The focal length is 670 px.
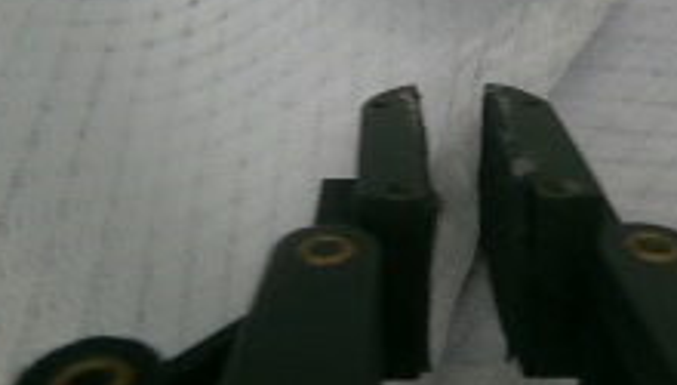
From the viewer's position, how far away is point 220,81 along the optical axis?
110mm

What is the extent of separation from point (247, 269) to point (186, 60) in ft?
0.127

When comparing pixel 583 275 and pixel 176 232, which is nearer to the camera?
pixel 583 275

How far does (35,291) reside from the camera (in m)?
0.103

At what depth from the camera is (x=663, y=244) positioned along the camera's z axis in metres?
0.067

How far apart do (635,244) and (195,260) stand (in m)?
0.061

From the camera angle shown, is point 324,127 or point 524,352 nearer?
point 524,352

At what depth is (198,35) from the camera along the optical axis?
0.380ft

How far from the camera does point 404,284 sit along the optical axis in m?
0.074

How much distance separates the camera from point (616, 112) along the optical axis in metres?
0.097

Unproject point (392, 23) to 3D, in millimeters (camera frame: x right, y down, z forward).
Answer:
(9, -28, 108)

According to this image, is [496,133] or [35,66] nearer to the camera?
[496,133]

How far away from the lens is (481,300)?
0.090 meters

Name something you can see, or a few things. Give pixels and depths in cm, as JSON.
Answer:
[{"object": "cloth", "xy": [143, 66], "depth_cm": 11.5}]

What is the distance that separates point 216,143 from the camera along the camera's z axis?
106 mm

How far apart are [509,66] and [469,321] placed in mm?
38

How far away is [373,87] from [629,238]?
4.9 centimetres

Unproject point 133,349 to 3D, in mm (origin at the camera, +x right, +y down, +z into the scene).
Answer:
(-18, 14, 65)
